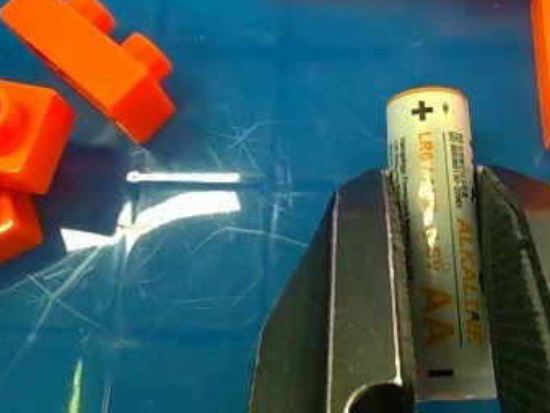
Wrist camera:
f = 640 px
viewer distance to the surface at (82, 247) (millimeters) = 119
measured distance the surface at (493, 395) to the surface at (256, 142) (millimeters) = 61
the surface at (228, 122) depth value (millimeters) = 122
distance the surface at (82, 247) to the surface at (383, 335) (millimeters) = 71
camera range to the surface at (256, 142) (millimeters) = 120
